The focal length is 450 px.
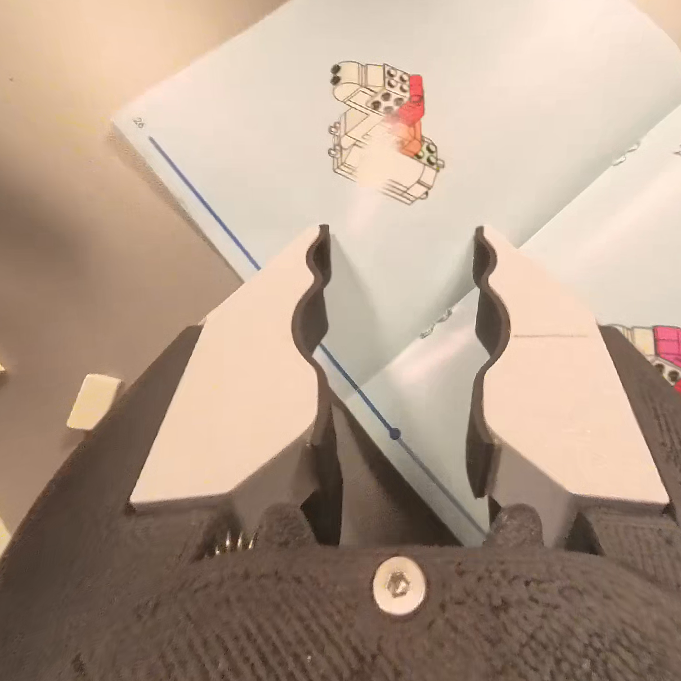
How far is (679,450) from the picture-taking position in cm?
6.5

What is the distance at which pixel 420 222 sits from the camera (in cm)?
14.6

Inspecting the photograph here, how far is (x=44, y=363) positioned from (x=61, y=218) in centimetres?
4.8

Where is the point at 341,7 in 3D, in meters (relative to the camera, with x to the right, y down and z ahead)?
(0.001, -0.126, 0.154)

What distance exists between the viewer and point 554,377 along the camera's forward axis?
0.258ft

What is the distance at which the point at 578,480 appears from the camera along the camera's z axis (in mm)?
64

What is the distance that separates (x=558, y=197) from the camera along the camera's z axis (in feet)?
0.472

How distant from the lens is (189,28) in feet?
0.526

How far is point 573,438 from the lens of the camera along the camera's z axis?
7.0cm

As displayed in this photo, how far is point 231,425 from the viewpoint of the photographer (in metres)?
0.079

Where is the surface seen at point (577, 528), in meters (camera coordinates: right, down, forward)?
(0.034, 0.025, 0.064)

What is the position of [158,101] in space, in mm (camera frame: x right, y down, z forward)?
(-64, -87, 161)

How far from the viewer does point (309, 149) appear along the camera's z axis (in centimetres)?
15.2

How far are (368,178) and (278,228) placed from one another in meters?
0.034
